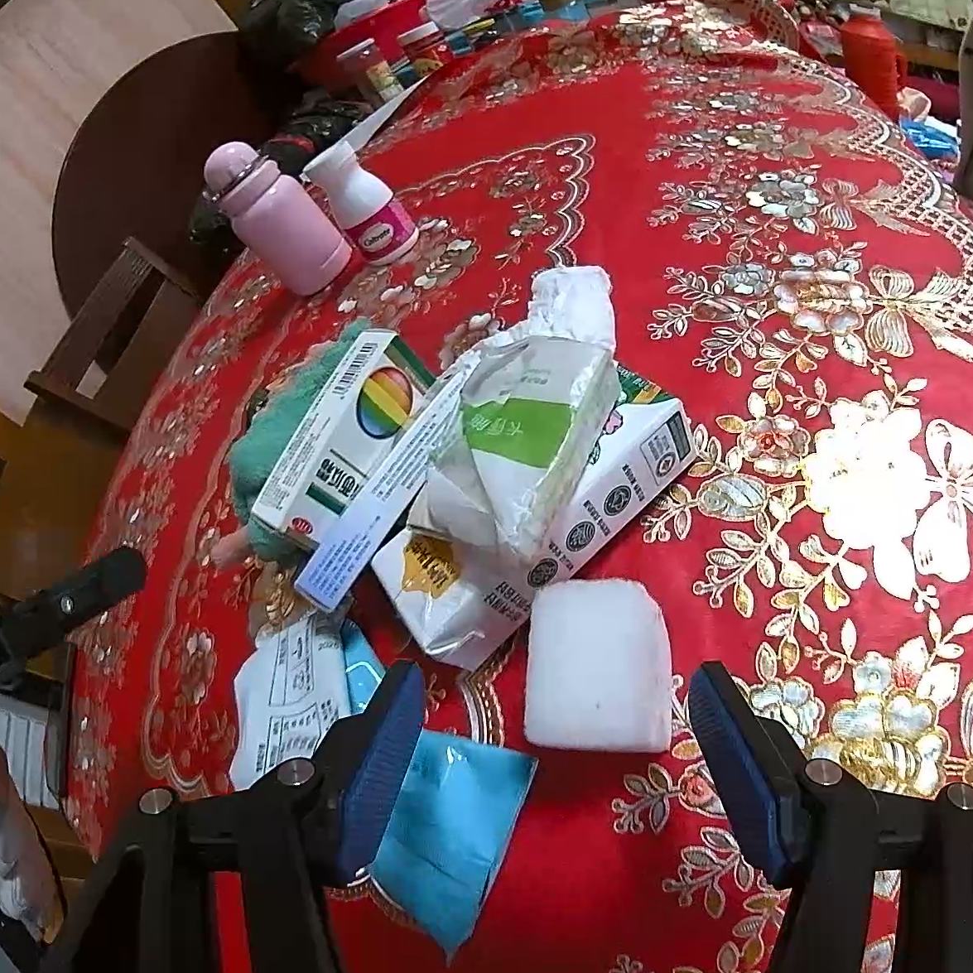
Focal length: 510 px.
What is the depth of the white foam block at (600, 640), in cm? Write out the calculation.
Actual size ≈ 4.2 cm
Edges: (596, 749), (603, 580)
Size in pixels = √((603 - 596)² + (749 - 580)²) = 169 px
Depth = focal length · actual size / size in pixels = 510 · 4.2 / 169 = 12.7 cm
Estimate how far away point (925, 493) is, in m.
0.152
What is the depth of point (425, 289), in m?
0.312
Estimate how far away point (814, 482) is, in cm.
17.1
